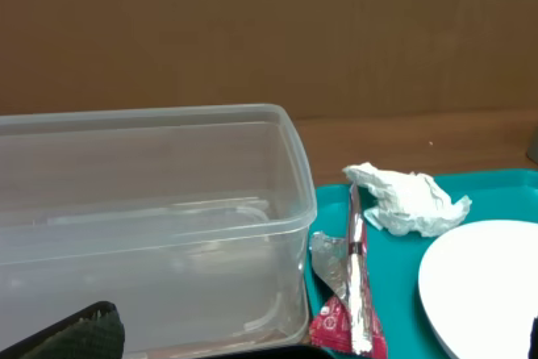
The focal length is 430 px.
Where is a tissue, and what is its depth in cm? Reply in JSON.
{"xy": [413, 208], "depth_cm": 38.1}
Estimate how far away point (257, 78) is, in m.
0.584
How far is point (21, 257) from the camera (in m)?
0.212
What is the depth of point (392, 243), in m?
0.381
